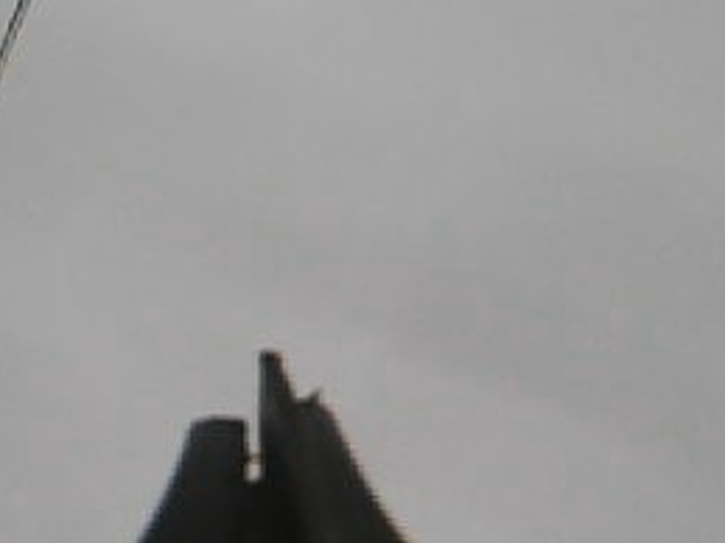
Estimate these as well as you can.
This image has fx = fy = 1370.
Let me know the depth of point x=625, y=326.
a. 739 mm
b. 354 mm
c. 169 mm
-> b.
Could you estimate how far point x=401, y=1 is from the camera?
a. 222 mm
b. 354 mm
-> b.
Let me know the depth of point x=281, y=180.
a. 379 mm
b. 216 mm
-> a.
Straight-line distance, point x=524, y=149 to point x=592, y=113?
-> 19 mm
Point x=281, y=180 from point x=401, y=1, distance?
a. 61 mm
b. 33 mm
-> a.
dist point x=625, y=326 to point x=197, y=354?
a. 68 mm
b. 124 mm
-> b.
